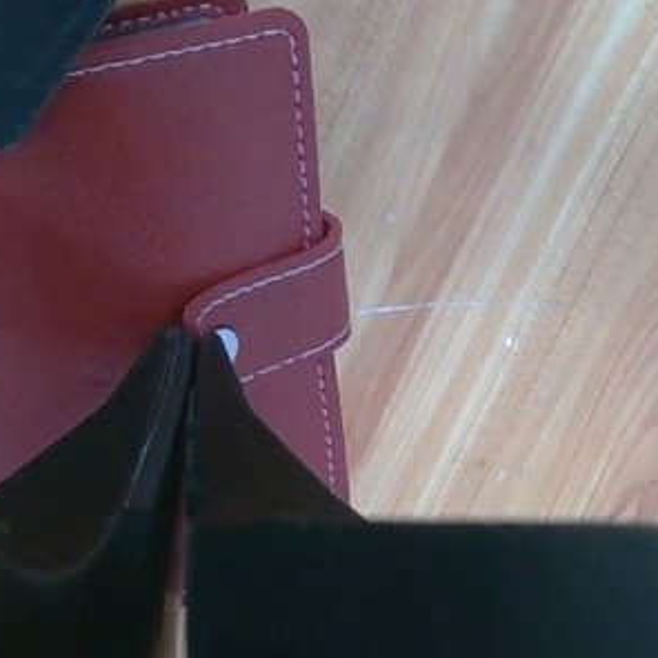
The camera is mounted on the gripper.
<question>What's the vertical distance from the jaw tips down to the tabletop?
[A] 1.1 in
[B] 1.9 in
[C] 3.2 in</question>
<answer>[A] 1.1 in</answer>
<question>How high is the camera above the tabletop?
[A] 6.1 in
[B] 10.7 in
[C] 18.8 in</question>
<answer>[A] 6.1 in</answer>
